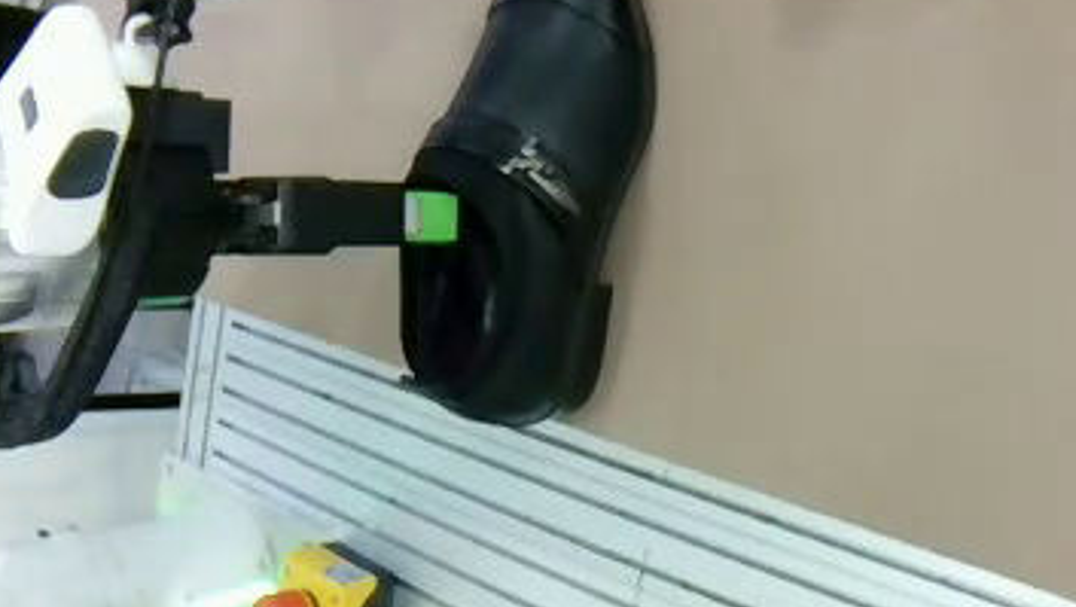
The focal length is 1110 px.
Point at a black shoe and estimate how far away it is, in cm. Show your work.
Location: (541, 135)
Endpoints: (430, 136), (630, 178)
Apparent span = sqrt((630 - 430)**2 + (178 - 136)**2) = 204 px
Actual span ~ 9.9 cm
Depth = focal length * actual span / apparent span = 1110 * 9.9 / 204 = 53.9 cm
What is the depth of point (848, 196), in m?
0.490
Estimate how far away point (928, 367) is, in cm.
47.5
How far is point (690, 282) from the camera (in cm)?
53.9
